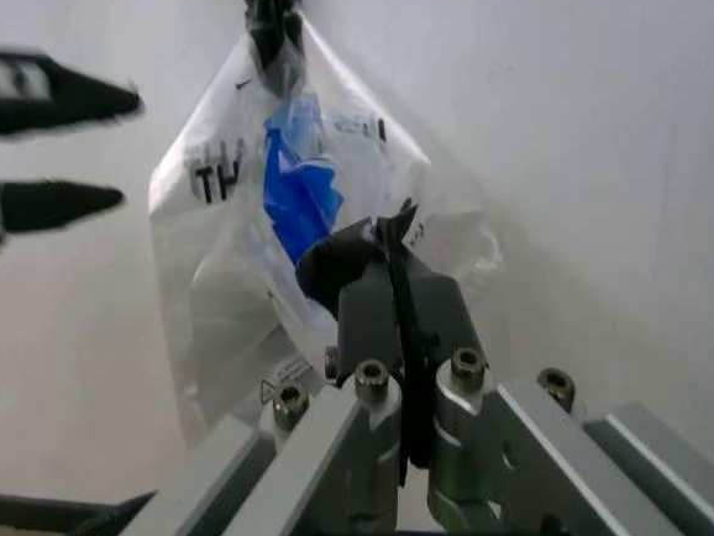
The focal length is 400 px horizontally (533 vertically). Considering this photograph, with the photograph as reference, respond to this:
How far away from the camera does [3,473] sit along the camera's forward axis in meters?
0.712

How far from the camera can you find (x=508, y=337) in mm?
468

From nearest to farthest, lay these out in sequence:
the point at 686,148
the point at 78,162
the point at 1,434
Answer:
the point at 686,148 < the point at 78,162 < the point at 1,434

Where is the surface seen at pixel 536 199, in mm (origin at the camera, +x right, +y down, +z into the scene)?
(191, -55, 431)

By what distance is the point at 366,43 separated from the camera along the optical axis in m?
0.432

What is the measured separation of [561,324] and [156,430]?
57.9 centimetres

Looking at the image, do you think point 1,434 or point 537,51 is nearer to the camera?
point 537,51

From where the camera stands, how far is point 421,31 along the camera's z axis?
0.419 m

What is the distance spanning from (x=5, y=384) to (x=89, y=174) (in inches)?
14.07

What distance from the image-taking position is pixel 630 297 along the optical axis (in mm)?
433

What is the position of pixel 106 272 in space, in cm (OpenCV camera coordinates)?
(-36.1, 0.5, 56.7)

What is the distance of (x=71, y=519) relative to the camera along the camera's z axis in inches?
27.18

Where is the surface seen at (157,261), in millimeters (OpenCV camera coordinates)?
(-224, -6, 442)

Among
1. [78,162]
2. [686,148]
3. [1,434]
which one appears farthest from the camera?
[1,434]

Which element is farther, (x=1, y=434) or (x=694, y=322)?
(x=1, y=434)

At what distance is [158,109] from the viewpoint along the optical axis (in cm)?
49.8

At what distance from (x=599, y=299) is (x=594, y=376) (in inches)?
2.71

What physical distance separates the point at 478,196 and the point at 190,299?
33.6 centimetres

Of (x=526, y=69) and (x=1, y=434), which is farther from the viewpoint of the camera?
(x=1, y=434)

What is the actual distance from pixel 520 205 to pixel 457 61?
133 millimetres

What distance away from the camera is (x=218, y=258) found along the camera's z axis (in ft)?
1.500

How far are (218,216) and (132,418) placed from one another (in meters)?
0.336

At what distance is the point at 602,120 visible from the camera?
1.324 feet
